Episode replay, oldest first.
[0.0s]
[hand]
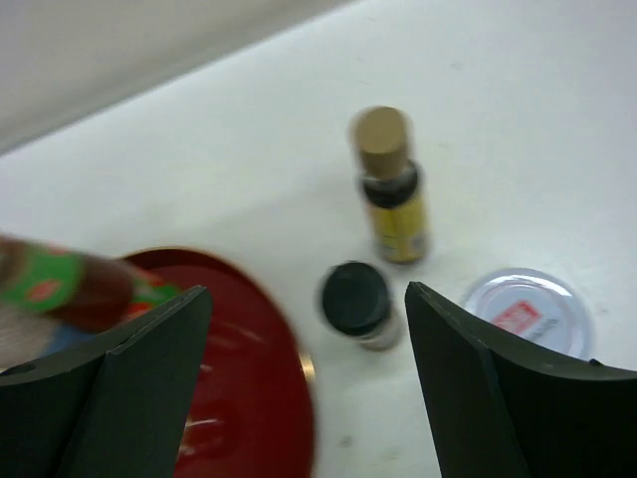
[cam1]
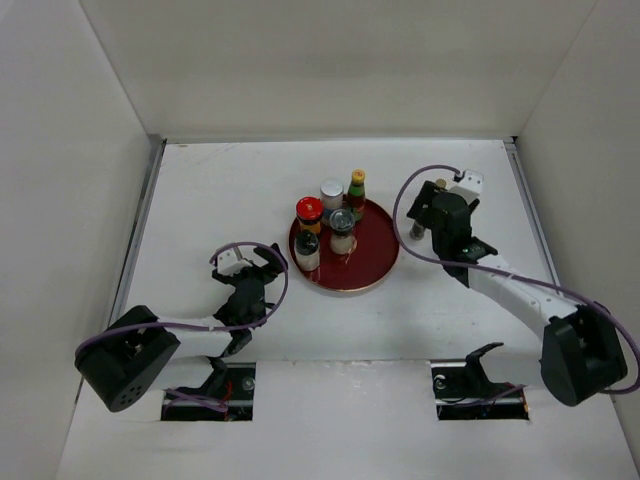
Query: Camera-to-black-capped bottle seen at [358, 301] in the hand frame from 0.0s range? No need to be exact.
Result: 21 centimeters
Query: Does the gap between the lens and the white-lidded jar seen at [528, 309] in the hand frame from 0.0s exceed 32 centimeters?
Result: no
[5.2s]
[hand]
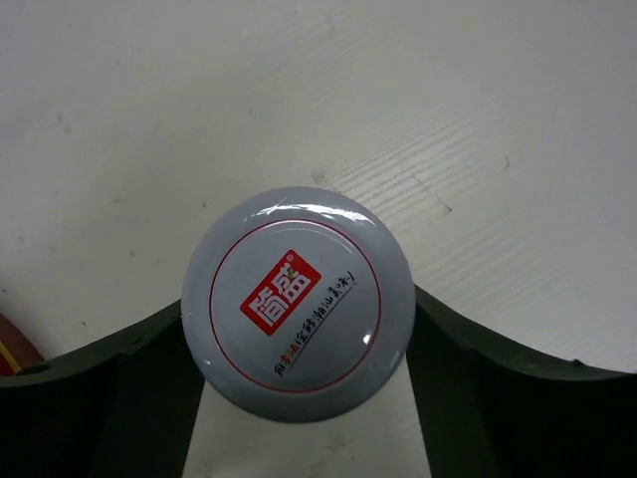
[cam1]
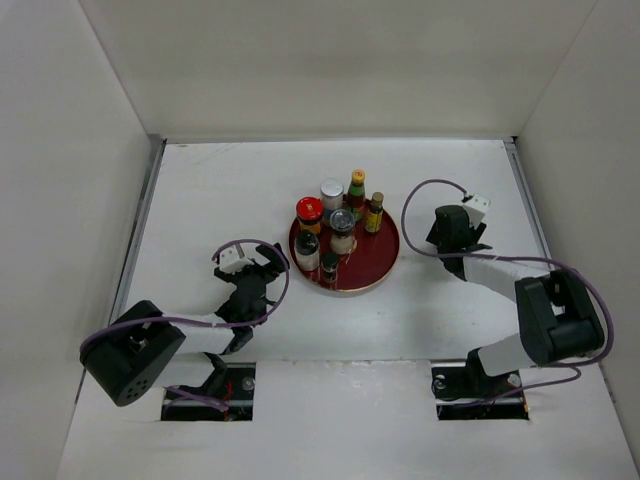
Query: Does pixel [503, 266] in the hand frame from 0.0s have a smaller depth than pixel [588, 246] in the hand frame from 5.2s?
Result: no
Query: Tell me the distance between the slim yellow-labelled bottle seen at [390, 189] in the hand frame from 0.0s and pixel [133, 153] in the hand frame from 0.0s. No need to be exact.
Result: 35 centimeters
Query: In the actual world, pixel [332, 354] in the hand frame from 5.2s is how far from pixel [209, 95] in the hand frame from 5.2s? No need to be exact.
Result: 16 centimeters
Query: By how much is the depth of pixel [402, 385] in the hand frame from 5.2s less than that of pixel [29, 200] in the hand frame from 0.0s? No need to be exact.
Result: 28 centimeters
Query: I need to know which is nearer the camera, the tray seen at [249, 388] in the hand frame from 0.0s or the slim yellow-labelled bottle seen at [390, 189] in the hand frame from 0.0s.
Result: the slim yellow-labelled bottle
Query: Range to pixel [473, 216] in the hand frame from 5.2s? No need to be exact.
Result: 19 centimeters
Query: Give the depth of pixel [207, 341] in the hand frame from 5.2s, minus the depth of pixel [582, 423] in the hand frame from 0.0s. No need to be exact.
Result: 5 centimeters
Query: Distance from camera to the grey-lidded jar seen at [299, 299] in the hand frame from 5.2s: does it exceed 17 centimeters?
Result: no
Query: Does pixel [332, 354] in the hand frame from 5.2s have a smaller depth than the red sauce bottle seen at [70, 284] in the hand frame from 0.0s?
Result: yes
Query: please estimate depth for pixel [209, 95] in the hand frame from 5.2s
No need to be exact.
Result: 21 centimeters
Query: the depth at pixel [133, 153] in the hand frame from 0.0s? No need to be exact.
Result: 45 centimeters
